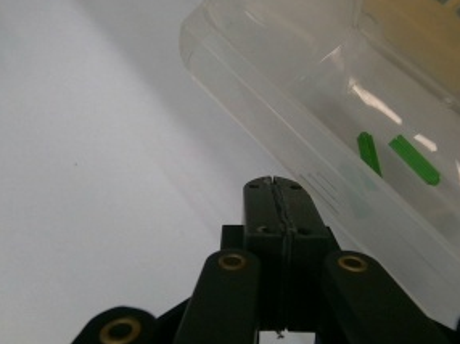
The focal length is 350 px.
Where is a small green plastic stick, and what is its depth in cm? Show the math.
Location: (412, 158)
Endpoints: (394, 139), (437, 182)
Span in the image = sqrt((437 - 394)**2 + (182 - 139)**2) = 61 px
True span ~ 2.8 cm
Distance from the camera = focal length * true span / span in the image = 350 * 2.8 / 61 = 16.1 cm
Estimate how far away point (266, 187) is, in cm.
12.1
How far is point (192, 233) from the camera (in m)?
0.183
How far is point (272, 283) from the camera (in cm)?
8.1
